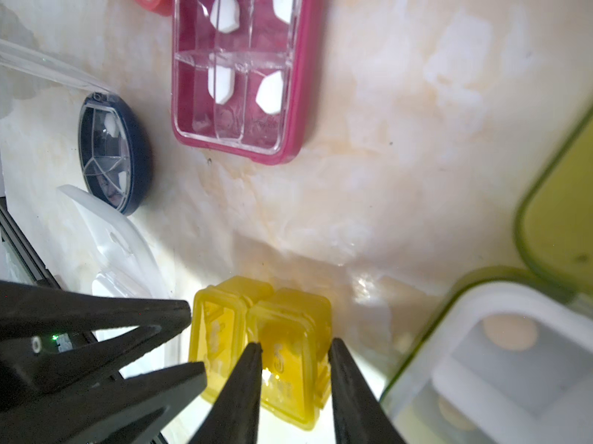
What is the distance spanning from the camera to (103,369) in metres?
0.113

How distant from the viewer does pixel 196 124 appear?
0.116 meters

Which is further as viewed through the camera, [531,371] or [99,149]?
[99,149]

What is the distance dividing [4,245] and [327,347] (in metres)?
0.590

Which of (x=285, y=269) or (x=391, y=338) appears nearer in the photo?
(x=391, y=338)

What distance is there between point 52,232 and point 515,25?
0.415 m

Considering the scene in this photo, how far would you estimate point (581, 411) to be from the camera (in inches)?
2.72

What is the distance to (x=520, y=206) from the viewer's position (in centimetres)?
6.8

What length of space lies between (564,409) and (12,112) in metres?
0.522

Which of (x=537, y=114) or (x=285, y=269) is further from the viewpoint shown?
(x=285, y=269)

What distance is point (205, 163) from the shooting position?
132mm

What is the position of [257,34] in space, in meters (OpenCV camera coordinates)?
(-0.015, -0.067, 0.094)

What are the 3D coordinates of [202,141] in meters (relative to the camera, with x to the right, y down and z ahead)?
(-0.041, -0.033, 0.109)

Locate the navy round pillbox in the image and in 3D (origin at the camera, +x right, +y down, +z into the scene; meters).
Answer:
(113,154), at (-0.115, -0.040, 0.156)

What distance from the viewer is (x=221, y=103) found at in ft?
0.358

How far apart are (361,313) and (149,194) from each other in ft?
0.491

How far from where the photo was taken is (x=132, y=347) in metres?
0.115

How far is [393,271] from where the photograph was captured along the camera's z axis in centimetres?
9.0
